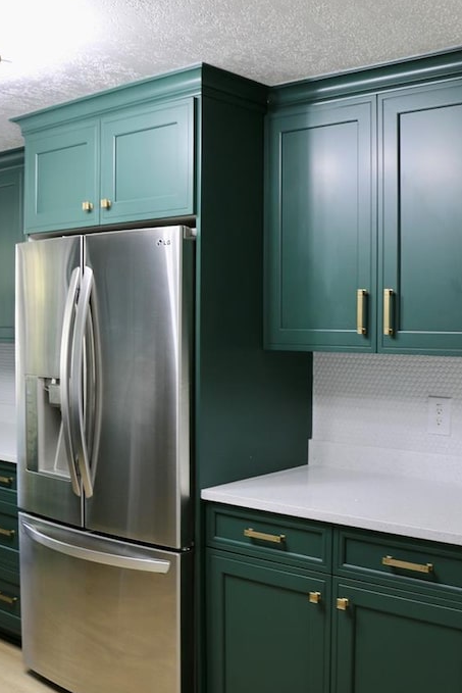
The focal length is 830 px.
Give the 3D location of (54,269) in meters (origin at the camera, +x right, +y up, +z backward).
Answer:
(-0.68, 0.30, -3.22)

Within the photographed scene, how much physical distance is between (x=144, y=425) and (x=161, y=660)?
840 millimetres

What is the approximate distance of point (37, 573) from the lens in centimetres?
335

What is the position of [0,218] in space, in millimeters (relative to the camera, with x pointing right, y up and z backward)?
(-1198, 662, -4313)

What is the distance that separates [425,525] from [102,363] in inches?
51.0

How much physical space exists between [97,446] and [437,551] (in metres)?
1.30

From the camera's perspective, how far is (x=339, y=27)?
2473 millimetres

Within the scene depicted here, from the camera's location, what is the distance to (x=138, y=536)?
9.75 ft

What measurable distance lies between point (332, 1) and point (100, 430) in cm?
165

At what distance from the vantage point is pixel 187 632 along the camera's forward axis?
2.92m

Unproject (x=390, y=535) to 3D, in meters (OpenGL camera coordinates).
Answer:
(0.48, -0.56, -2.48)

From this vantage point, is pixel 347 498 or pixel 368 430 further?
pixel 368 430

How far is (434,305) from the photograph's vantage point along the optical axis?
2.74 m

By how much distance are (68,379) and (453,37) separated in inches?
68.9

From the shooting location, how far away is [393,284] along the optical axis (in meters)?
2.83

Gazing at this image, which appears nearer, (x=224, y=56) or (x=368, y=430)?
(x=224, y=56)

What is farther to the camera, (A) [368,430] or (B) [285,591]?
(A) [368,430]

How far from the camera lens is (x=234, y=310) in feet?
9.99

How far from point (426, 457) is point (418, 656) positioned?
0.87 meters

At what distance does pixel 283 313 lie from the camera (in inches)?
123

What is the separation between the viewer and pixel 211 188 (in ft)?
9.64
